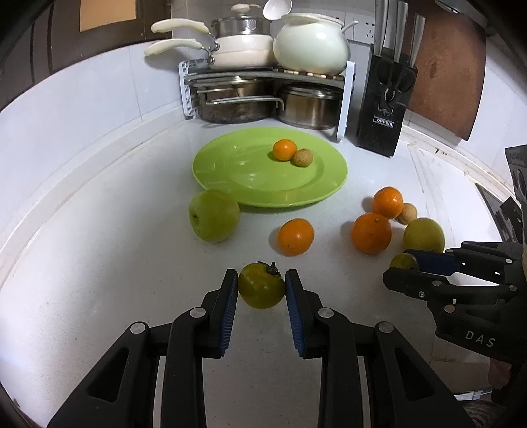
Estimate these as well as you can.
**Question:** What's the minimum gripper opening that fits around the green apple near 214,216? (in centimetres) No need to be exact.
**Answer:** Somewhere near 5 cm.

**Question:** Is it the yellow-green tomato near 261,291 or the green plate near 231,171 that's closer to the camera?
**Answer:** It's the yellow-green tomato.

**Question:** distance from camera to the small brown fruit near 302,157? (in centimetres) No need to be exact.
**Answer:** Maybe 27 cm.

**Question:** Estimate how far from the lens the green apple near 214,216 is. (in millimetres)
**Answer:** That's 170 mm.

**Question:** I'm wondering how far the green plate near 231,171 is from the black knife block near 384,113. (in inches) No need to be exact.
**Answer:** roughly 12 in

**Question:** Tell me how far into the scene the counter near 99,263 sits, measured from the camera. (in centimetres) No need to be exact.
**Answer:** About 17 cm.

